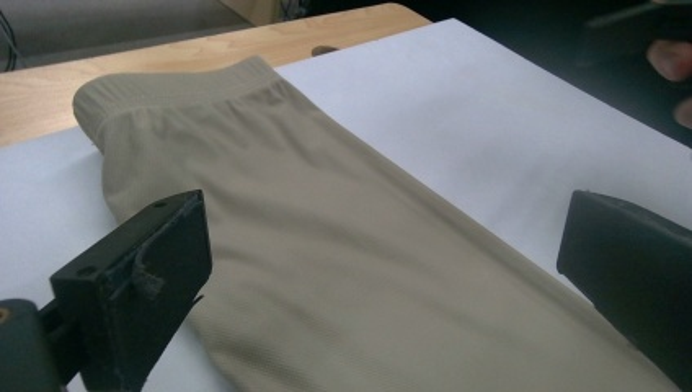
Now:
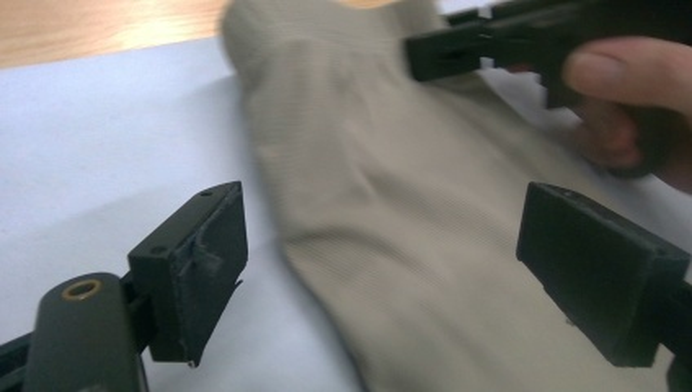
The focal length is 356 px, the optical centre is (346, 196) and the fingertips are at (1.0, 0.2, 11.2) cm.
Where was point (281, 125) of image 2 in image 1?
[123, 177]
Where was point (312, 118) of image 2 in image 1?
[155, 167]
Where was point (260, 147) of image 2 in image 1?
[109, 197]
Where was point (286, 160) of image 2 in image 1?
[128, 203]
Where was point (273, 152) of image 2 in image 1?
[117, 198]
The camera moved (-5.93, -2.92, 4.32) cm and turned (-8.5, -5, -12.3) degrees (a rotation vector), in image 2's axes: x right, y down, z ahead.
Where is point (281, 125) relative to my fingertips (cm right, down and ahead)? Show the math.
In image 1: (123, 177)
Lens distortion: small
Without the rotation = (123, 177) rotated by (8.5, 5, 12.3) degrees = (173, 82)
Disparity in x = 173 - 281 = -108 px
Pixels from centre = 173 - 346 = -173 px
Depth = (focal length * move right - pixels from centre * move ahead) / disparity = (356 * (-5.93) - (-173) * 4.32) / (-108) = (-2111.08 - (-747.36)) / (-108) = -1363.72 / (-108) = 12.6 cm
Right of the camera = (x - centre x) * depth / focal length = (281 - 346) * 12.6 / 356 = -2.3 cm
Down from the camera = (y - centre y) * depth / focal length = (125 - 196) * 12.6 / 356 = -2.5 cm
From the fingertips = (right, down, depth) - fingertips = (-2.3, -2.5, 12.6) - (1.0, 0.2, 11.2) = (-3.3, -2.7, 1.4) cm
Between the fingers? no
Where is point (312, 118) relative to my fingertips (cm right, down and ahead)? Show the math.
In image 1: (155, 167)
Lens distortion: small
Without the rotation = (155, 167) rotated by (8.5, 5, 12.3) degrees = (204, 79)
Disparity in x = 204 - 312 = -108 px
Pixels from centre = 204 - 346 = -142 px
Depth = (focal length * move right - pixels from centre * move ahead) / disparity = (356 * (-5.93) - (-142) * 4.32) / (-108) = (-2111.08 - (-613.44)) / (-108) = -1497.64 / (-108) = 13.9 cm
Right of the camera = (x - centre x) * depth / focal length = (312 - 346) * 13.9 / 356 = -1.3 cm
Down from the camera = (y - centre y) * depth / focal length = (118 - 196) * 13.9 / 356 = -3.0 cm
From the fingertips = (right, down, depth) - fingertips = (-1.3, -3.0, 13.9) - (1.0, 0.2, 11.2) = (-2.3, -3.2, 2.7) cm
Between the fingers? no
